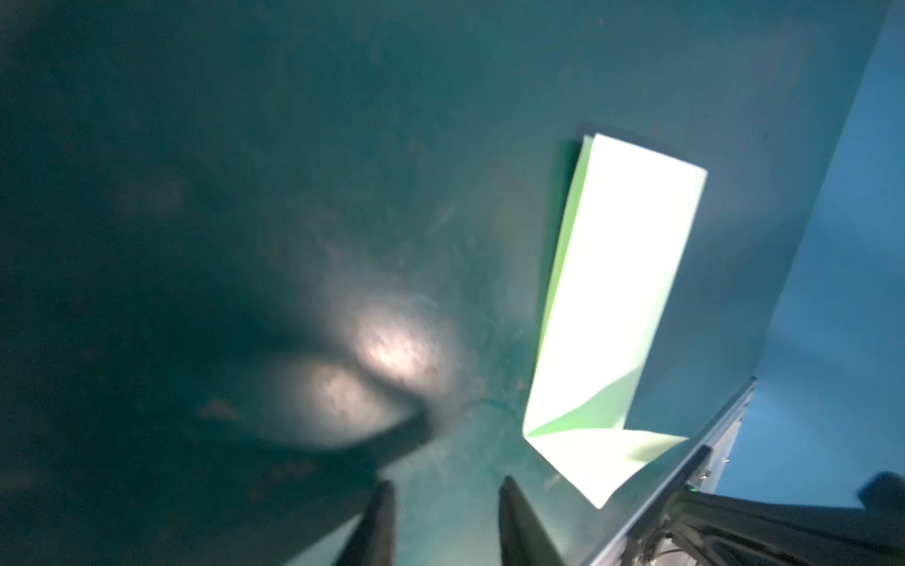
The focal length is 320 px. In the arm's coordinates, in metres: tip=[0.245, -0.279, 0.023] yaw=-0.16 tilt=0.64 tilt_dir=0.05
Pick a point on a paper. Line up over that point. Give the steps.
Paper: at (636, 189)
Spot straight below the gripper: (419, 451)
Error right in the image ≈ 0.106 m
Error up in the image ≈ 0.075 m
Image right, in the arm's axes = (cos(yaw), sin(yaw)) = (cos(-0.16), sin(-0.16)) = (0.987, -0.159)
Image up, in the arm's axes = (-sin(yaw), cos(yaw)) = (0.159, 0.987)
Move = error right * image right + error up * image up = 0.106 * (0.987, -0.159) + 0.075 * (0.159, 0.987) = (0.117, 0.057) m
Target = tip + move = (0.245, -0.279) + (0.117, 0.057) = (0.362, -0.222) m
Length of the move = sqrt(0.117^2 + 0.057^2) = 0.130 m
Lined up already (within 0.02 m)? 0.130 >= 0.02, so no
